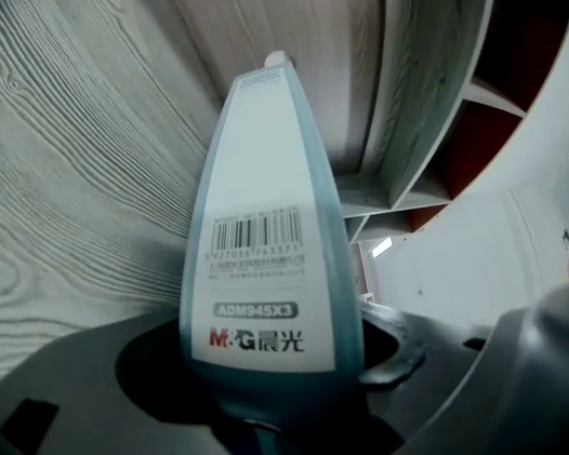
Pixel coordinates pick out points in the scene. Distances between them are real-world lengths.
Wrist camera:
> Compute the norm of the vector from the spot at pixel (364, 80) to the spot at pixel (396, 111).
4 inches
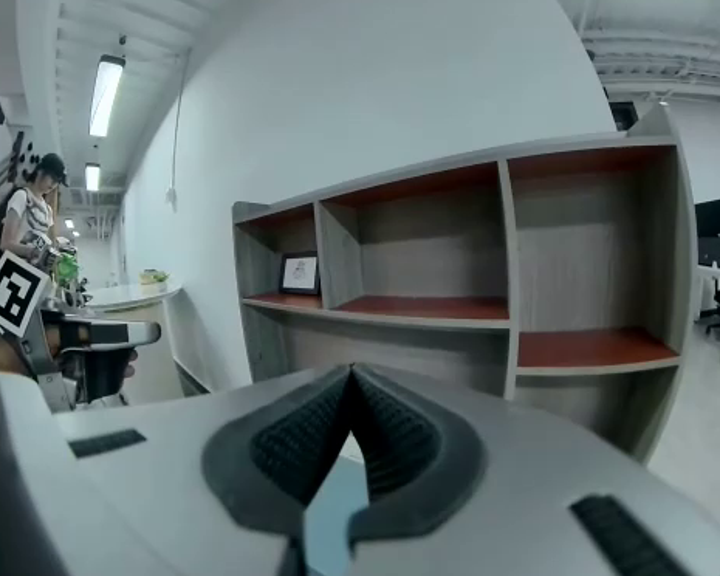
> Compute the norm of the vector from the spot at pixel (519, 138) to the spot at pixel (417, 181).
9 inches
